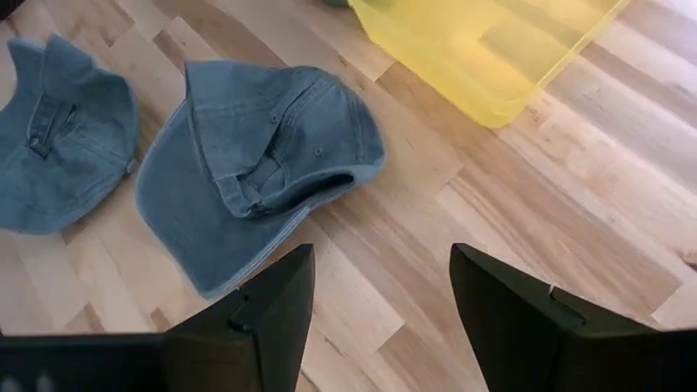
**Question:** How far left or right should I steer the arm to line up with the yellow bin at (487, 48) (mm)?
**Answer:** 111 mm to the right

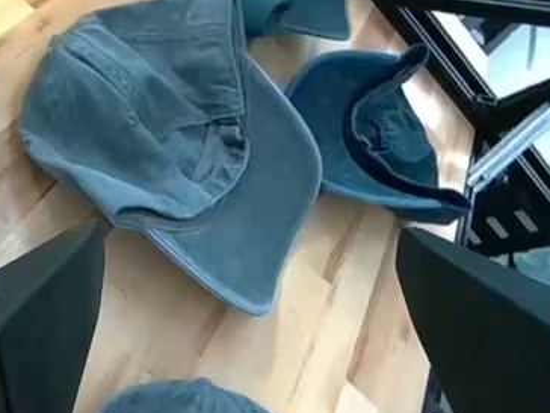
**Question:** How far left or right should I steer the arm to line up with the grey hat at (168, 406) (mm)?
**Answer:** 45 mm to the left

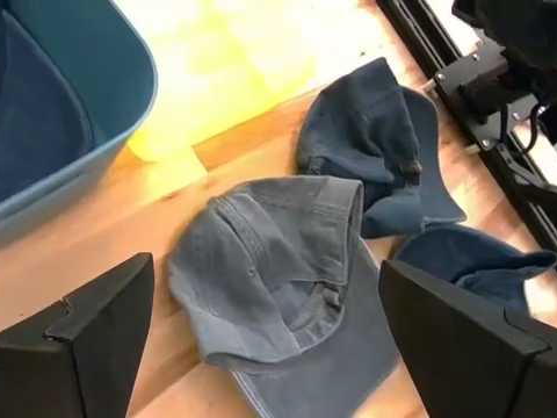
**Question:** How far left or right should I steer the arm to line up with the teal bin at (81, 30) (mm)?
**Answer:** 129 mm to the left

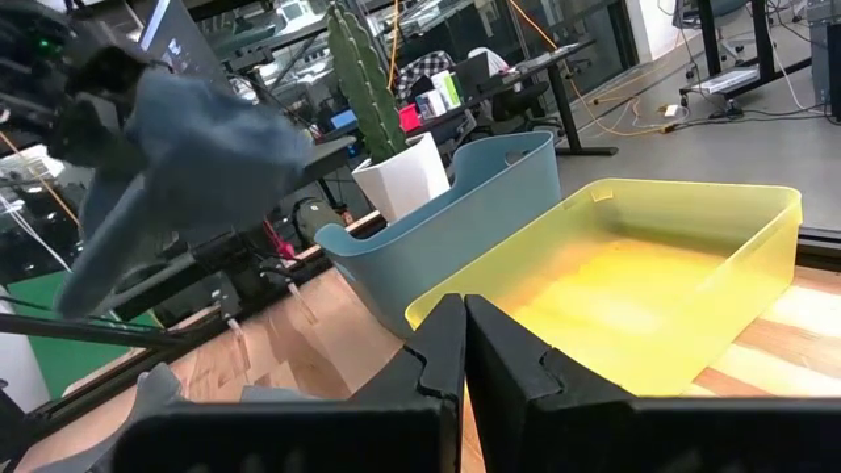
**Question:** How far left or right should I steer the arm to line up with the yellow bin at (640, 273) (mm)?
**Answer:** 182 mm to the right

